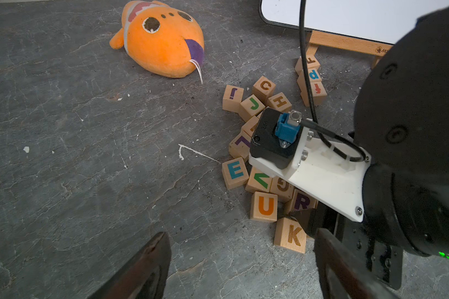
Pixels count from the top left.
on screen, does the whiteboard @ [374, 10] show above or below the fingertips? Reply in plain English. In the image, the whiteboard @ [374, 10] is above the fingertips.
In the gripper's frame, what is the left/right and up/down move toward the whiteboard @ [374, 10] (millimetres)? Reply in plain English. The alignment correction needed for the whiteboard @ [374, 10] in the gripper's frame is 240mm to the right and 130mm up.
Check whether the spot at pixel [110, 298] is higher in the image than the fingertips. No.
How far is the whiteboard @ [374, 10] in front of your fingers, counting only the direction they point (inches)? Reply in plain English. Ignoring sideways offset, the whiteboard @ [374, 10] is ahead of the fingertips along the approach axis by 13.2in.
